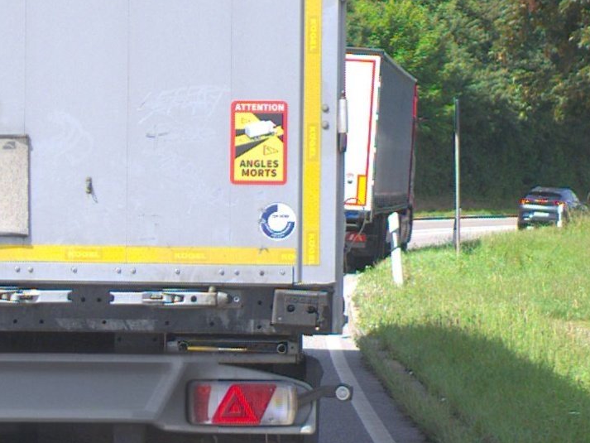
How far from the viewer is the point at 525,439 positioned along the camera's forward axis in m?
13.9

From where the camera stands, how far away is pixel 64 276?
333 inches

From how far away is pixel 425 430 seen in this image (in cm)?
1723

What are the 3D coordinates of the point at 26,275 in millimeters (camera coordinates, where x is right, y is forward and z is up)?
(-805, 8473, -162)

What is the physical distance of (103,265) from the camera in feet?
27.8

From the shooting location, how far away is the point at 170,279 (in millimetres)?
8587

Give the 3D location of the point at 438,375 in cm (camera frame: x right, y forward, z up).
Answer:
(98, 1948, -104)

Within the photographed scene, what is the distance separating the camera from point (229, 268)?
8.49 m

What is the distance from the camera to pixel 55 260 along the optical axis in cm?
846

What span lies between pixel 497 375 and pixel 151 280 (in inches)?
390

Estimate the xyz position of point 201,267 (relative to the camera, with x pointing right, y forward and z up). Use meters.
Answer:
(-0.28, 8.48, -0.13)

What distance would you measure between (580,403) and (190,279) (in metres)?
7.74

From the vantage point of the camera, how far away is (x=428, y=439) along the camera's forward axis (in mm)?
16595

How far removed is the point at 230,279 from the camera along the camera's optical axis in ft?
28.0
